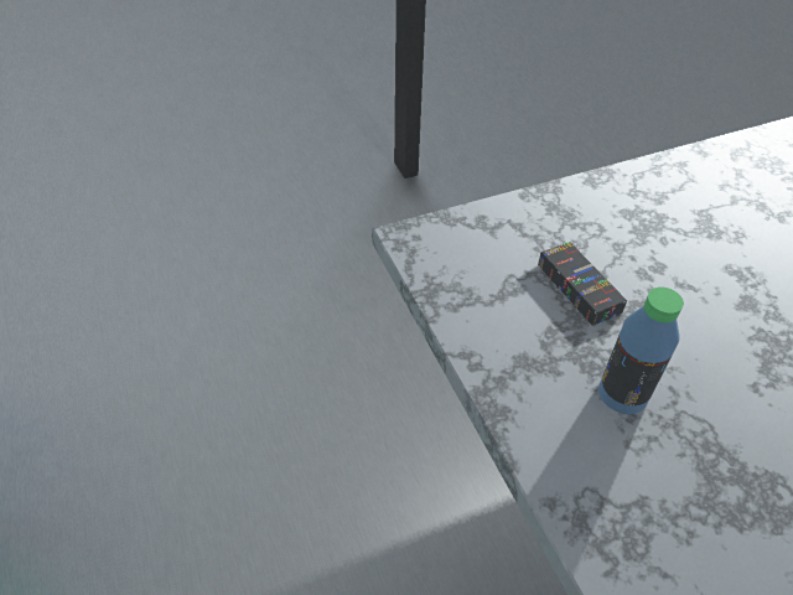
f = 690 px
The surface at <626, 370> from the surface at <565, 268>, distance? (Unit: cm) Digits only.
17.8
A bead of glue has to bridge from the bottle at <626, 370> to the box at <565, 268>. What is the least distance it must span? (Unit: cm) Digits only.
6.4
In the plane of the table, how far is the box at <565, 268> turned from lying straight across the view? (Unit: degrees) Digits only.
63
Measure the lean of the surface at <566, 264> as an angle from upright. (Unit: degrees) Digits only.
90
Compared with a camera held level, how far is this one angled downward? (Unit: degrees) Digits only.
48
